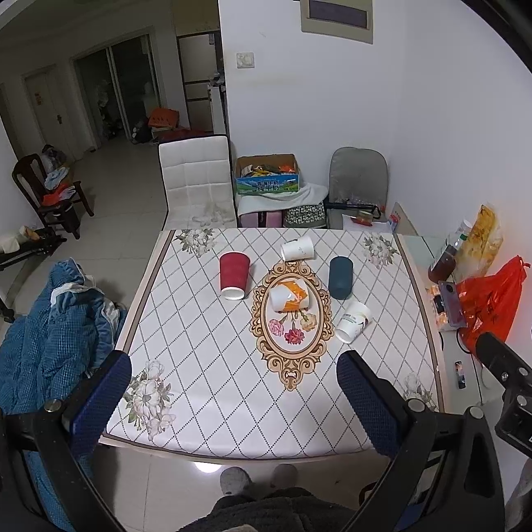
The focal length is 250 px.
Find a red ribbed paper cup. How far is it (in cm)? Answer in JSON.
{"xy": [234, 264], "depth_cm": 67.4}
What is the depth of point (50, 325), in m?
0.90
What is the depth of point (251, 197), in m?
1.37
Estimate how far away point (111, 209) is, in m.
2.40
